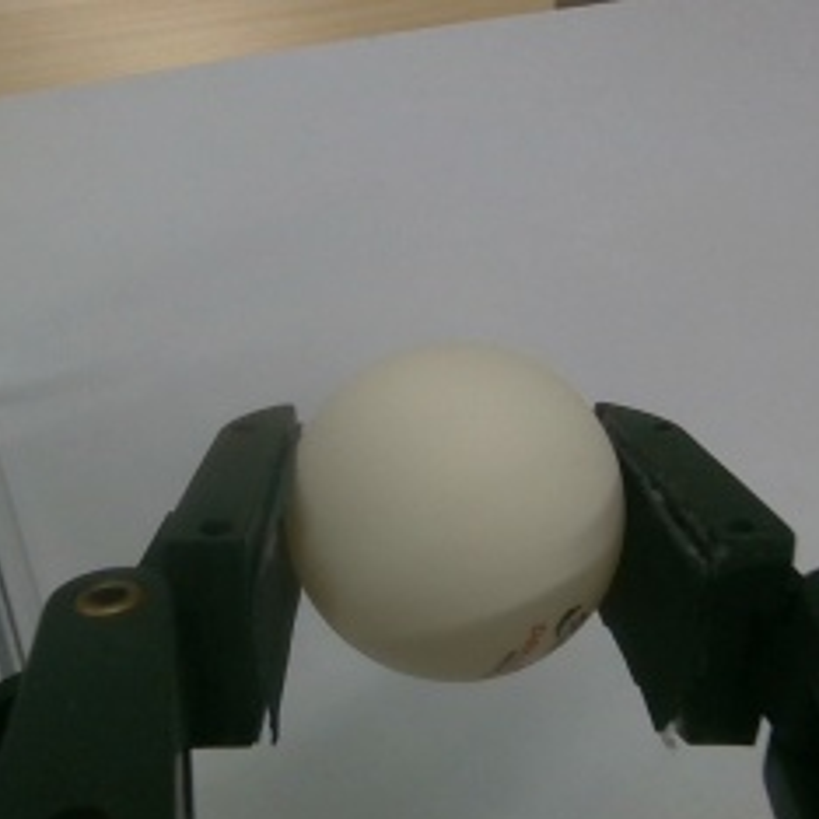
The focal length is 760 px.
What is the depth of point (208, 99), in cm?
28.2
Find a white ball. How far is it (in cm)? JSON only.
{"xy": [456, 505], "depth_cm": 6.9}
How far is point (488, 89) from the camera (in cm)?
31.3
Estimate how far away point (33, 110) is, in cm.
26.6
